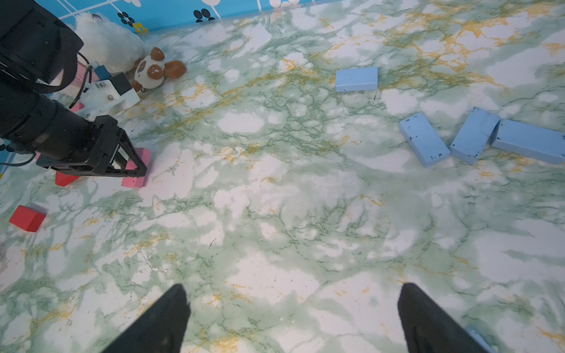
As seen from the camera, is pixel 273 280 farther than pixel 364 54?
No

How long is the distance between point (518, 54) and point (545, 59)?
0.094 ft

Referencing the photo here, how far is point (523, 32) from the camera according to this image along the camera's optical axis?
1.027ft

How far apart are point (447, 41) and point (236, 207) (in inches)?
14.97

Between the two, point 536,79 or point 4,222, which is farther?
point 4,222

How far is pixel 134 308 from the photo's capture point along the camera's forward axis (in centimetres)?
32.8

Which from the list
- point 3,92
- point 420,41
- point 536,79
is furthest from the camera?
point 420,41

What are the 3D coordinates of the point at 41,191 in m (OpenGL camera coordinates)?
(-0.452, -0.025, -0.465)

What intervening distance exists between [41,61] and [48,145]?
87 mm

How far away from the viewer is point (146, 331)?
0.270ft

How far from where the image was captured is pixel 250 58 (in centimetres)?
44.1

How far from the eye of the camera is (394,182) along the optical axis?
29.1 centimetres

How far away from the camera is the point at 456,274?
0.245 metres

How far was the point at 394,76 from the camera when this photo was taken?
34.2 centimetres

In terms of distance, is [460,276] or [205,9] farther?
[205,9]

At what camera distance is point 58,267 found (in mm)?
387

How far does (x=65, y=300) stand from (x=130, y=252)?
10.7 cm

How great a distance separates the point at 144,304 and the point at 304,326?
0.690 feet

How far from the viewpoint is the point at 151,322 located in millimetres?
85

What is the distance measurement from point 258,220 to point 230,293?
0.281ft

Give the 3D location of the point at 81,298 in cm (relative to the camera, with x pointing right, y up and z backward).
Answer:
(-28.2, -15.7, -35.5)

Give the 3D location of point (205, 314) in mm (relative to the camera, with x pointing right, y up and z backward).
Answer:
(-91, -152, -300)

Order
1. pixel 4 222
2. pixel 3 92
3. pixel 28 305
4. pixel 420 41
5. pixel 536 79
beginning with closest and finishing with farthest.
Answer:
pixel 3 92, pixel 536 79, pixel 420 41, pixel 28 305, pixel 4 222
